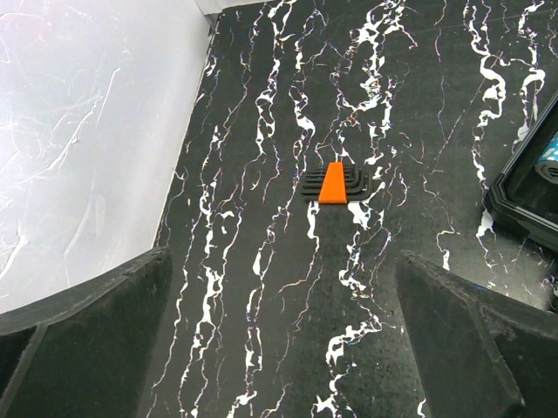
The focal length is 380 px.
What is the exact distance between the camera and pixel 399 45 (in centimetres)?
48.2

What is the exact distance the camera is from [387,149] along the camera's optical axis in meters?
0.432

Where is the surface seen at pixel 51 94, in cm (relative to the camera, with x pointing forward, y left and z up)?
(39.2, 23.5, 11.8)

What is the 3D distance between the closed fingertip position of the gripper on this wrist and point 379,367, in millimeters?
256

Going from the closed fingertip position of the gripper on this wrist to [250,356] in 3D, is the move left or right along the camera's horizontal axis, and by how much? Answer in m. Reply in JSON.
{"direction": "left", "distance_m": 0.031}

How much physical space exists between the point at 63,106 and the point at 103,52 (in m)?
0.093

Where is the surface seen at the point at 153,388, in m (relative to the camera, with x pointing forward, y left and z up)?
(0.413, 0.138, -0.198)

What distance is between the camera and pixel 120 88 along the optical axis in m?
0.479

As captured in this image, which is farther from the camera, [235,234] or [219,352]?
[235,234]

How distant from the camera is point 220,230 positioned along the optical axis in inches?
18.23

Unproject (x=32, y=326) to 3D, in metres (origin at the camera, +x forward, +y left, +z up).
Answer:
(0.074, 0.048, -0.023)

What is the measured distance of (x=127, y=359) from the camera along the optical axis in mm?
111

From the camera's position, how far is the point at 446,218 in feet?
1.251

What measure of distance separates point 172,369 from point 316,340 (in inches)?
6.52

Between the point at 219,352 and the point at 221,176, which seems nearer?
the point at 219,352

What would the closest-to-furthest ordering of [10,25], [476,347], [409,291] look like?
[476,347], [409,291], [10,25]

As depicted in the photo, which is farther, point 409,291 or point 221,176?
point 221,176

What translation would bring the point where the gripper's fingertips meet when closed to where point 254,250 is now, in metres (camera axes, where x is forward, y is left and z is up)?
(0.289, 0.030, -0.029)

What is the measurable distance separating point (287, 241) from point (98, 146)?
0.250m

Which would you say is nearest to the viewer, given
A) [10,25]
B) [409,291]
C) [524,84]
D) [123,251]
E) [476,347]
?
[476,347]

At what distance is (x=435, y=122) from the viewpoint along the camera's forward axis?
425 millimetres

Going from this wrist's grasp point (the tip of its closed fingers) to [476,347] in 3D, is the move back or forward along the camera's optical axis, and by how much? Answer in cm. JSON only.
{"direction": "back", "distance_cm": 6.4}

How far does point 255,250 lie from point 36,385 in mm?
367

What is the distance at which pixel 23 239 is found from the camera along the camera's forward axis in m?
0.370

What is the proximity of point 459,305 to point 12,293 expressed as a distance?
0.405 m

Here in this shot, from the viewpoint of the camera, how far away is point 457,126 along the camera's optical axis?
415 mm

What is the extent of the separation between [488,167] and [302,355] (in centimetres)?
27.4
